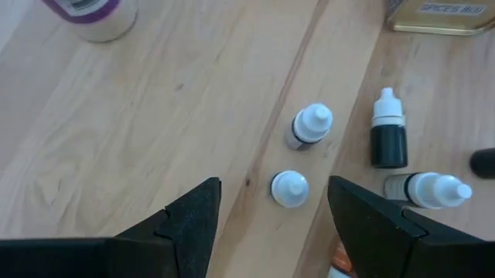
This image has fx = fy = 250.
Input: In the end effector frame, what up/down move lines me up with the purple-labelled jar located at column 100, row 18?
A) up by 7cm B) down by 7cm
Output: A
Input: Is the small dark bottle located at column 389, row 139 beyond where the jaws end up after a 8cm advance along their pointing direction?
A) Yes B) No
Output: B
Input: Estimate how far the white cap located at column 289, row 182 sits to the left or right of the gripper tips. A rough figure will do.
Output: Right by 1cm
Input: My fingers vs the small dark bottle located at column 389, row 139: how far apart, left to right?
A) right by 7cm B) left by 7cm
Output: A
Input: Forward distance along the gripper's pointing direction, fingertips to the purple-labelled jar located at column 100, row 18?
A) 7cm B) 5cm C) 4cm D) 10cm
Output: A
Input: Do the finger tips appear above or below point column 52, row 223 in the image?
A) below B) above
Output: B
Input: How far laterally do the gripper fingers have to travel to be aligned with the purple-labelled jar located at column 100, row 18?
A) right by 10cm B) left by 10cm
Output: B
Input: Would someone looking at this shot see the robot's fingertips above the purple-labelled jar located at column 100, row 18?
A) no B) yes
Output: A
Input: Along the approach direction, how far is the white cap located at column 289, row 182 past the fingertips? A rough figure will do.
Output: 2cm
